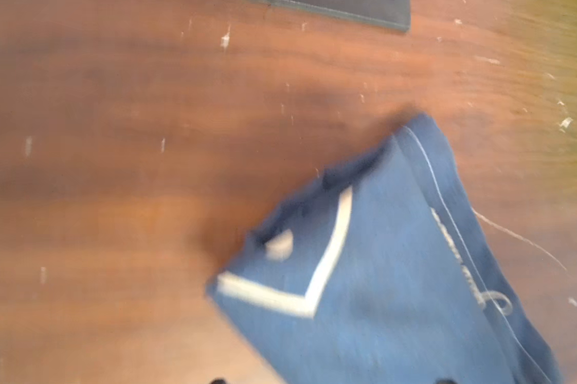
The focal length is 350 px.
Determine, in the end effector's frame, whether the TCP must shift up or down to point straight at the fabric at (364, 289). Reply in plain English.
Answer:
To aim directly at the fabric at (364, 289), the end effector must shift, in its own frame, down.
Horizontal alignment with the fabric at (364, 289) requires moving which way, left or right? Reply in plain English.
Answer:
From the hand's current position, the fabric at (364, 289) is to the right.
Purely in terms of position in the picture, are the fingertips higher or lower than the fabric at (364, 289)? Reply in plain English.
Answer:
The fingertips are lower in the picture.
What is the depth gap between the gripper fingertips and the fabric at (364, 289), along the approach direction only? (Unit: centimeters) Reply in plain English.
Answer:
Depth-wise, along the approach, the fabric at (364, 289) lies in front of the fingers by 7.3 centimeters.
